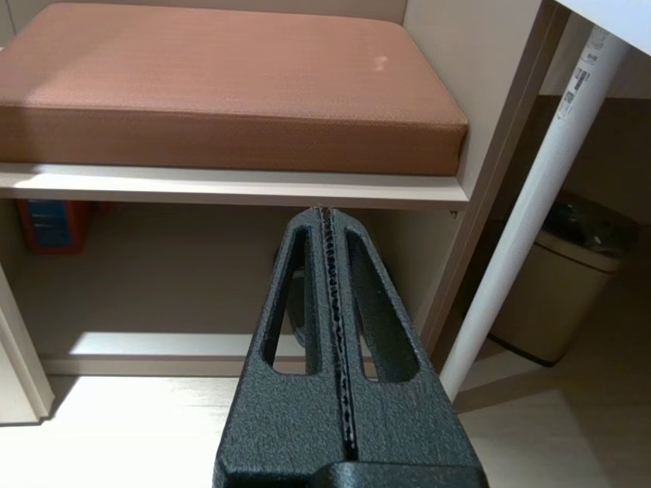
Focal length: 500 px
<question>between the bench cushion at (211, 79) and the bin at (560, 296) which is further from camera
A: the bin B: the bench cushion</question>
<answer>A</answer>
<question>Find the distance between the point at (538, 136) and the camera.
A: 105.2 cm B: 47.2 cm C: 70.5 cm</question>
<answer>C</answer>
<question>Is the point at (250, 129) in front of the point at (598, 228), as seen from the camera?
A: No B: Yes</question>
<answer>B</answer>
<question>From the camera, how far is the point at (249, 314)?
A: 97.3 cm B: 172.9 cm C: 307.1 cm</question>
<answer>A</answer>
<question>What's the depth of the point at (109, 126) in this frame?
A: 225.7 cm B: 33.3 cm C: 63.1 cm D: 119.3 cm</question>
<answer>C</answer>
